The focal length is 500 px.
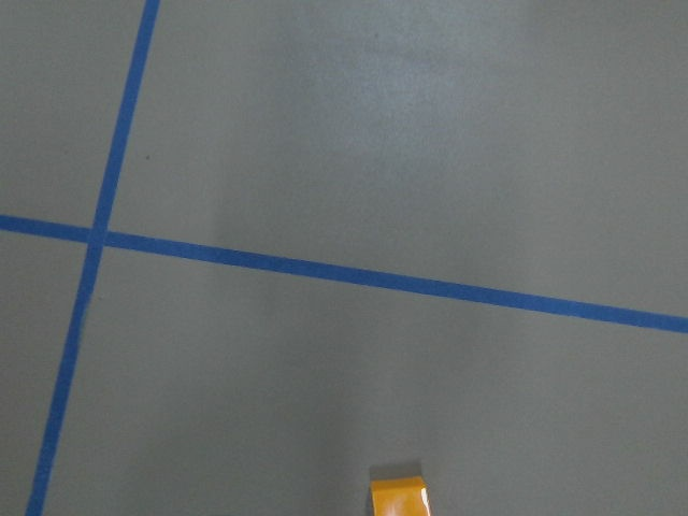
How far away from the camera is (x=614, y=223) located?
328mm

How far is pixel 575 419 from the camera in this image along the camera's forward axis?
0.31 meters

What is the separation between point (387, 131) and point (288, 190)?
0.254 feet

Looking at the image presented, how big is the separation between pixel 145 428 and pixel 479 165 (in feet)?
0.89

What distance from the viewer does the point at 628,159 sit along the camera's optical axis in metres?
0.33

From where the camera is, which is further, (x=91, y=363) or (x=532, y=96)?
(x=532, y=96)

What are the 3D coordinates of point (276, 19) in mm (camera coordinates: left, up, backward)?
(47, 164, -344)

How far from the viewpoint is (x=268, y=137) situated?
0.33 meters

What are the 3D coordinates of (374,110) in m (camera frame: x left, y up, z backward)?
(-0.020, 0.099, -0.336)

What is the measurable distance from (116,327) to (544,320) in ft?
0.89

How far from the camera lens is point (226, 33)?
1.121 feet

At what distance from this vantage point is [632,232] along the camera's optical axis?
327 millimetres

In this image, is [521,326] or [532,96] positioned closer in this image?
[521,326]

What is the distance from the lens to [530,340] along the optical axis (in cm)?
31.7

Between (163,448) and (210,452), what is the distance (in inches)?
1.11

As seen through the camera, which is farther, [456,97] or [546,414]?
[456,97]

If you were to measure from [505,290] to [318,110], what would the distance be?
0.17m

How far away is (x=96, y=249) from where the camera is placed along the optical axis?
12.58 inches

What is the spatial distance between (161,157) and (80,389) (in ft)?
0.51

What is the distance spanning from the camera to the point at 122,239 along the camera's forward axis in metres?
0.32

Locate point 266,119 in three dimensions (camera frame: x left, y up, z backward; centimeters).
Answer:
(5.3, 9.2, -33.4)
